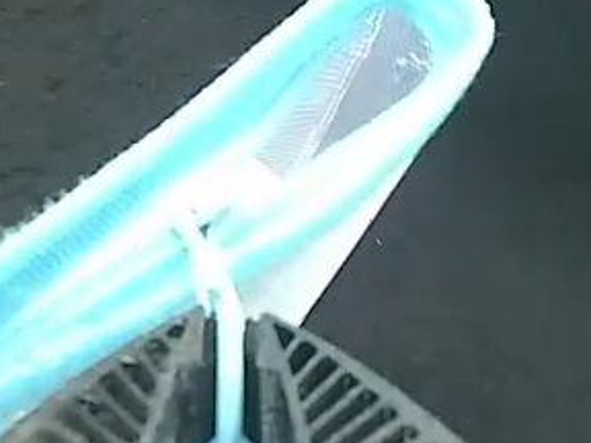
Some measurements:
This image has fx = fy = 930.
depth reading for pixel <544, 83>: 18 inches
depth of pixel <462, 142>: 17 inches
further back: pixel <222, 327> or pixel <514, 48>: pixel <514, 48>
distance between pixel <222, 327> and pixel <501, 169>: 12 inches
pixel <501, 169> distance from viewpoint: 17 inches
depth at pixel <111, 115>: 15 inches
